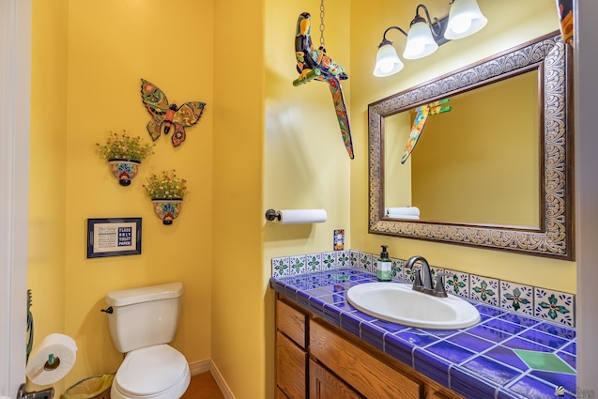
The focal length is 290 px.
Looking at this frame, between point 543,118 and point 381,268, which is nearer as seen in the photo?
point 543,118

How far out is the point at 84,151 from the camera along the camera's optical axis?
1830 mm

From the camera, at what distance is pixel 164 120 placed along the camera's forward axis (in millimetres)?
2084

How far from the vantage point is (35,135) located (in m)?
1.17

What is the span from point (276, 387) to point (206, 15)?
2617 millimetres

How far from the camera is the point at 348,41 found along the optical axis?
5.93 ft

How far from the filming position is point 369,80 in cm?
167

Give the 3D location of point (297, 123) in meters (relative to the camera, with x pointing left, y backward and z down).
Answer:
(0.01, -1.60, -0.42)

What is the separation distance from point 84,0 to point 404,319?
101 inches

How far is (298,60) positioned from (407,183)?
0.82m

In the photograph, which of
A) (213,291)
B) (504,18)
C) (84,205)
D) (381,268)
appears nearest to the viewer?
(504,18)

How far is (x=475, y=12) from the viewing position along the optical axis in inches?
42.8

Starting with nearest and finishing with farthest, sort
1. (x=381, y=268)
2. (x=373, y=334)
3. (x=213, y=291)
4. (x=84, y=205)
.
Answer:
1. (x=373, y=334)
2. (x=381, y=268)
3. (x=84, y=205)
4. (x=213, y=291)

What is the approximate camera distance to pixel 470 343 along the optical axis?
2.69 feet

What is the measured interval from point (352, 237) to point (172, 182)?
133cm

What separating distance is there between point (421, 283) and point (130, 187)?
1.90 meters

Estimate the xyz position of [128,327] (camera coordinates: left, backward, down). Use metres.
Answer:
(1.06, -1.77, 0.79)

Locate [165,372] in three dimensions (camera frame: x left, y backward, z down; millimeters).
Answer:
(719, -1541, 931)

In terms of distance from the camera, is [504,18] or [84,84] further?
[84,84]

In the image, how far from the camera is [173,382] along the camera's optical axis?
4.81 feet

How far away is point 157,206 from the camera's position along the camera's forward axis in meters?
2.04

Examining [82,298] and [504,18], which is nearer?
[504,18]

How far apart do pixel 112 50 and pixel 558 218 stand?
256cm
